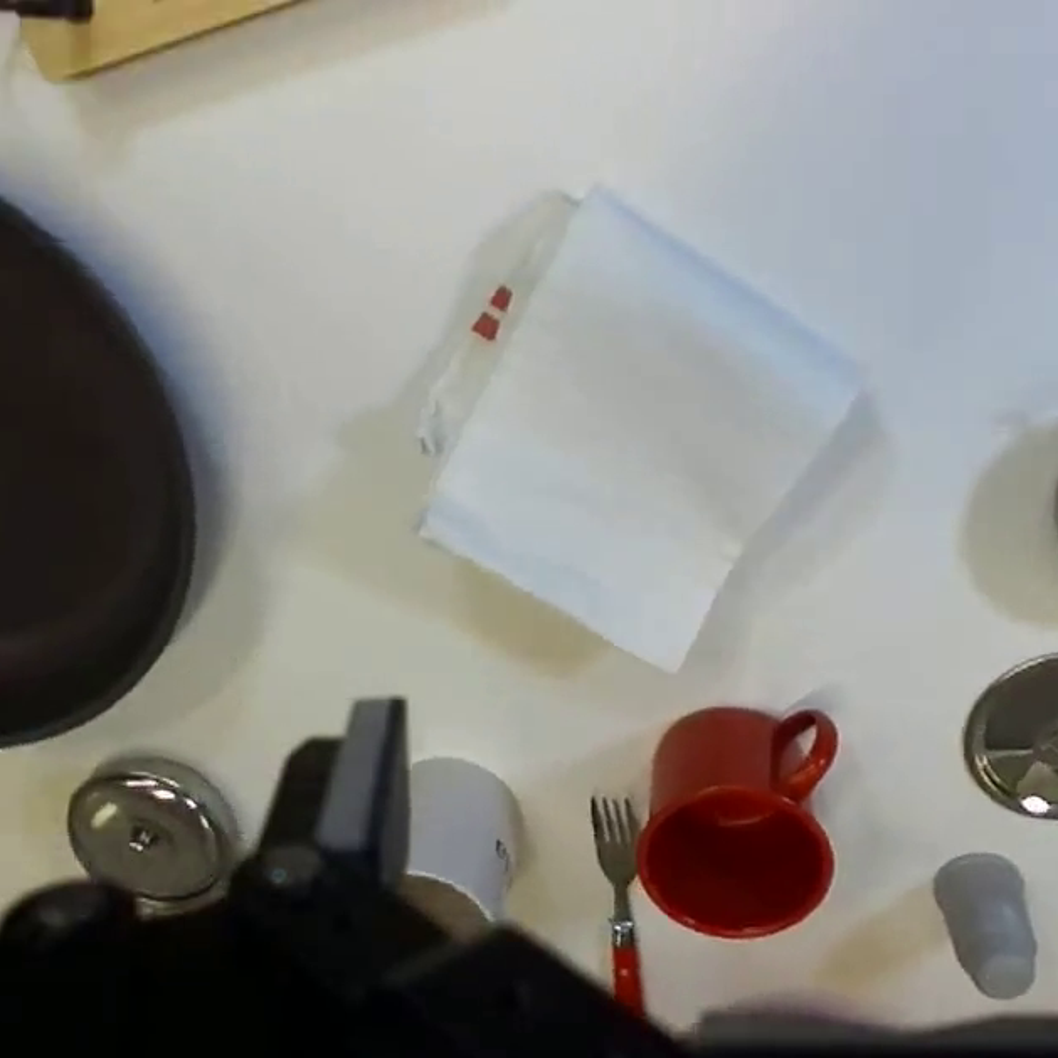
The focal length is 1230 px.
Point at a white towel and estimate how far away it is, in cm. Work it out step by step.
Location: (666, 397)
Edge pixels: (525, 591), (731, 277)
Apparent span = √((731 − 525)² + (591 − 277)²) = 376 px
Actual span ≈ 16.7 cm
Distance = focal length × actual span ÷ apparent span = 1230 × 16.7 ÷ 376 = 54.6 cm
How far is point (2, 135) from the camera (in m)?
0.563
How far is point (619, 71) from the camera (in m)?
0.513
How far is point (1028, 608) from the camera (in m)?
0.592
